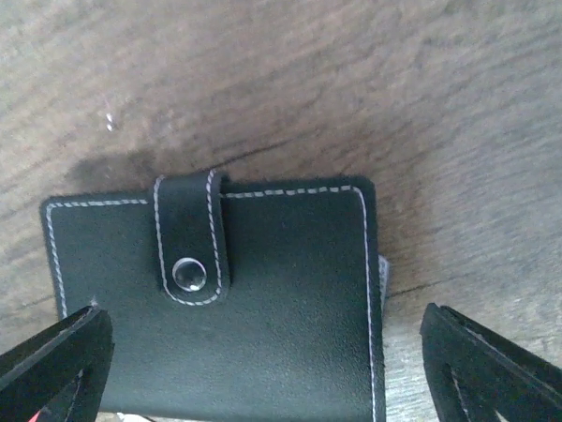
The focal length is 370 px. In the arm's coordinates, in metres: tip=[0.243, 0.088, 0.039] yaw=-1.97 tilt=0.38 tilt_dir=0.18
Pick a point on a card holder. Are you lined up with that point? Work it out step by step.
Card holder: at (244, 300)
Spot straight below the gripper: (274, 311)
Error right in the picture ≈ -0.009 m
Error up in the picture ≈ 0.003 m
Picture right, in the arm's axes = (cos(yaw), sin(yaw)) = (cos(-1.97), sin(-1.97)) = (-0.389, -0.921)
Picture up, in the arm's axes = (-sin(yaw), cos(yaw)) = (0.921, -0.389)
Move = error right × picture right + error up × picture up = -0.009 × (-0.389, -0.921) + 0.003 × (0.921, -0.389) = (0.006, 0.007) m
New position = tip + move = (0.243, 0.088) + (0.006, 0.007) = (0.249, 0.095) m
Length of the move = √(0.006² + 0.007²) = 0.009 m
Lined up (within 0.02 m)? 0.009 < 0.02, so yes
